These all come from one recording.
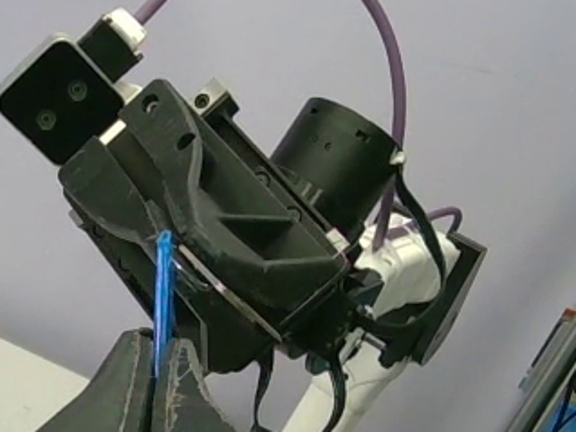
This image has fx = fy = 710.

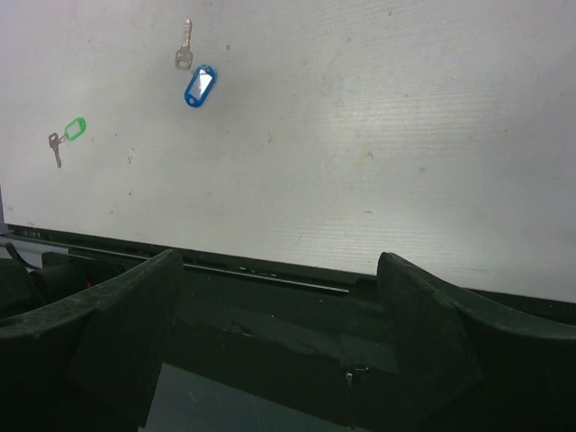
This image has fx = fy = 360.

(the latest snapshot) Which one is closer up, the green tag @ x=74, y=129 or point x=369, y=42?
point x=369, y=42
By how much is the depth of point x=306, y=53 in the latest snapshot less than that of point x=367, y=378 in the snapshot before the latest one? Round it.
12 inches
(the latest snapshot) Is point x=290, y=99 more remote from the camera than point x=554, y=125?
yes
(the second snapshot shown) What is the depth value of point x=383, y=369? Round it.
roughly 12 inches
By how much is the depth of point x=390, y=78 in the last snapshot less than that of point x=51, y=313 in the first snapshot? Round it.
29 inches
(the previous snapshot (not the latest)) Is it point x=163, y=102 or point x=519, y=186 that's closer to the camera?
point x=163, y=102
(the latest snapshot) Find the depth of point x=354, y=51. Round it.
roughly 12 inches
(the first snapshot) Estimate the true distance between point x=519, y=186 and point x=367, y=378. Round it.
roughly 13 inches
